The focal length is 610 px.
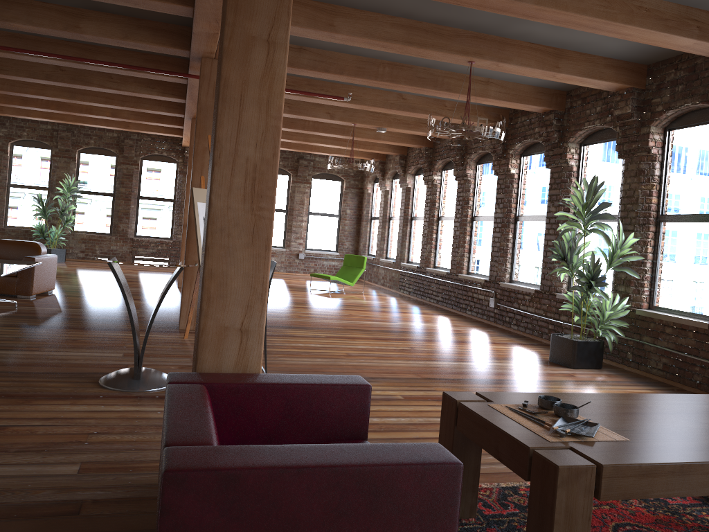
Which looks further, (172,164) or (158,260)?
(172,164)

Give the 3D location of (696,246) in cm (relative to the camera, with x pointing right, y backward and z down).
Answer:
(348, -625, 9)

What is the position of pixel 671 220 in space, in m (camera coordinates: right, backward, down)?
(3.39, -6.57, -0.18)

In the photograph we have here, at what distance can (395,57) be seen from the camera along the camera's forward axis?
7355 mm

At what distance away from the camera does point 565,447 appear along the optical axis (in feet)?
7.20

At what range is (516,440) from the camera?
2.23 metres

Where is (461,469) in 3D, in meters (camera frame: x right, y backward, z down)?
(0.32, -1.82, 0.69)

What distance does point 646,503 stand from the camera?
308 cm

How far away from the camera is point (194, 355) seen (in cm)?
278

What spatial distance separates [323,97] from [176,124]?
17.7ft

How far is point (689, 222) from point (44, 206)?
13126 millimetres

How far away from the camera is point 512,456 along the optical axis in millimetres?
2246

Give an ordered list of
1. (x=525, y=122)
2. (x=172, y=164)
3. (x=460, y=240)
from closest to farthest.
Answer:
1. (x=525, y=122)
2. (x=460, y=240)
3. (x=172, y=164)

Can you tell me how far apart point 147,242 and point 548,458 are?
1475 cm

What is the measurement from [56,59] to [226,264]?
6489 millimetres

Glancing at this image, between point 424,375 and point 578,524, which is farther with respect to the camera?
point 424,375

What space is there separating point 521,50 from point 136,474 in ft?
17.6

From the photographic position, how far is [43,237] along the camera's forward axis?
1431cm

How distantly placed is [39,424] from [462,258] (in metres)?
8.39

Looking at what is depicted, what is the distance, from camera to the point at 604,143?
7773 millimetres

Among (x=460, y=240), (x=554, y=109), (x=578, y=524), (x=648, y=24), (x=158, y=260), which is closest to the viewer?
(x=578, y=524)

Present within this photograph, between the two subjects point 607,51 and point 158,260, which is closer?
point 158,260

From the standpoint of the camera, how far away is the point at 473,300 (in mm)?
10363
